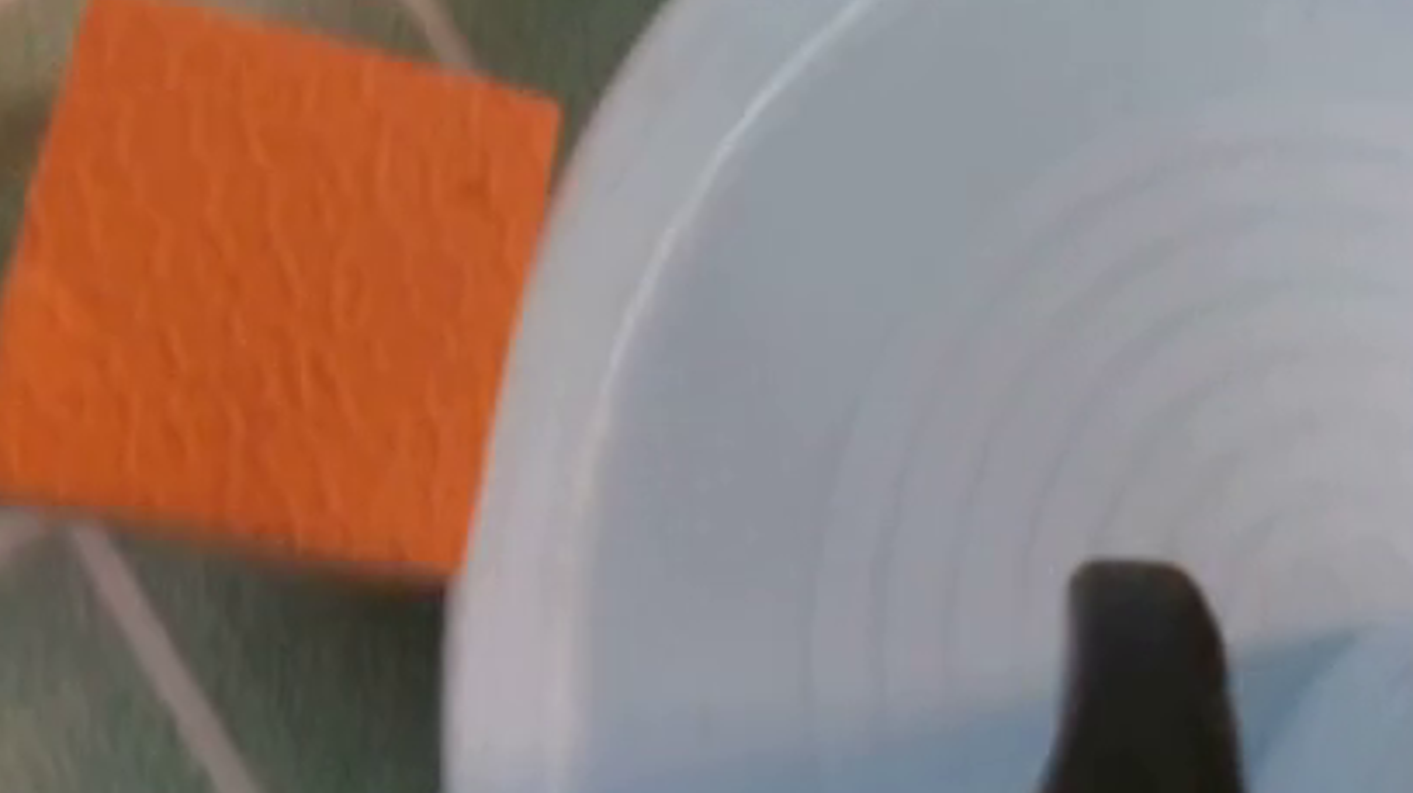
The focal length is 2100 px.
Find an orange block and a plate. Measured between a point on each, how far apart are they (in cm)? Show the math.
Orange block: at (268, 278), depth ≈ 15.5 cm
Plate: at (791, 386), depth ≈ 19.9 cm
Offset in the image plane ≈ 3.9 cm
Depth offset = 19.9 - 15.5 = 4.4 cm
Total distance = sqrt(offset in the image plane^2 + depth offset^2) = sqrt(3.9^2 + 4.4^2) = 5.9 cm
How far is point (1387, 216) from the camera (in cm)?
22.7
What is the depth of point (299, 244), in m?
0.16
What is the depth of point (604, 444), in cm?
19.1
